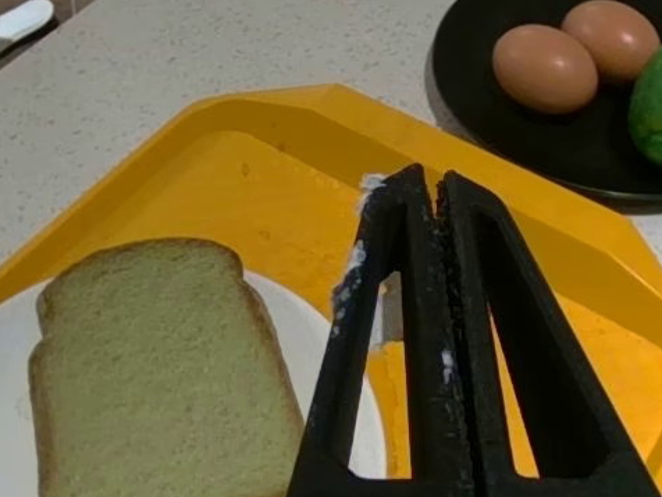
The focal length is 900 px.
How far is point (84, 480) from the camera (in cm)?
33.6
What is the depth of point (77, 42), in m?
0.534
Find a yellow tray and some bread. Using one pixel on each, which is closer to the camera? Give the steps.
Yellow tray: pixel (239, 177), depth ≈ 46.4 cm
Bread: pixel (164, 407), depth ≈ 35.5 cm
Depths: 35.5 < 46.4
Closer: bread
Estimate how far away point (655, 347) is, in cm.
40.0
